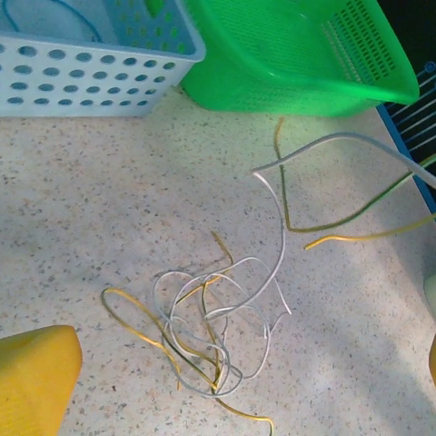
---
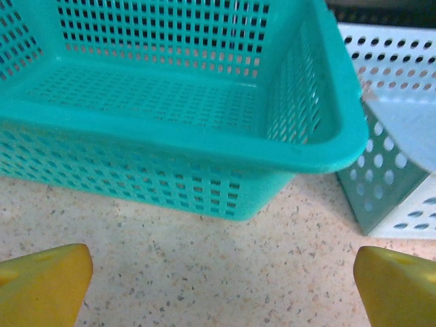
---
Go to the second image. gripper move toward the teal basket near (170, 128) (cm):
left 2.1, then up 3.6, then forward 3.4
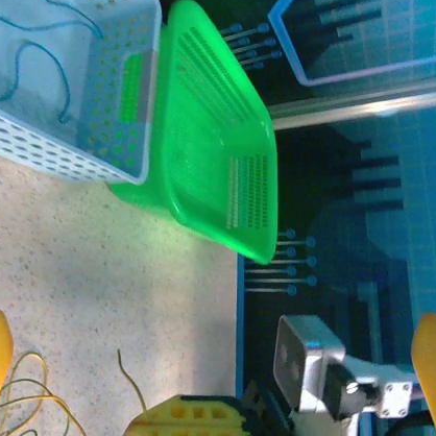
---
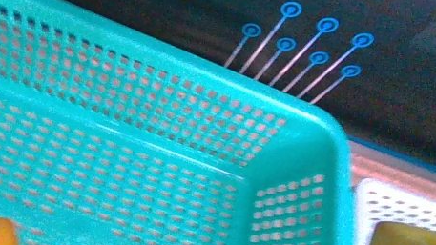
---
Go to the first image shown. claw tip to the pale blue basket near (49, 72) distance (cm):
20.4
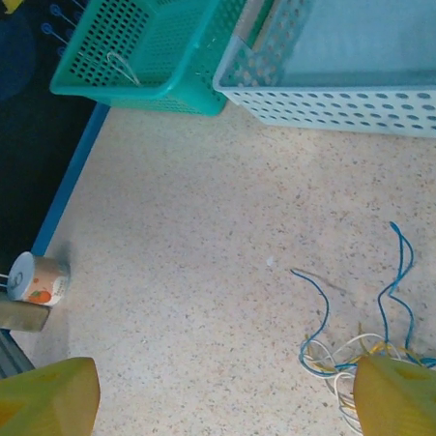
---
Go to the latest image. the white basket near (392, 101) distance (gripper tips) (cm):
26.1
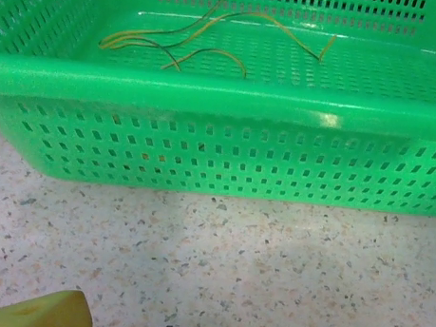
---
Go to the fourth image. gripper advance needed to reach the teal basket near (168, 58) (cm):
19.8
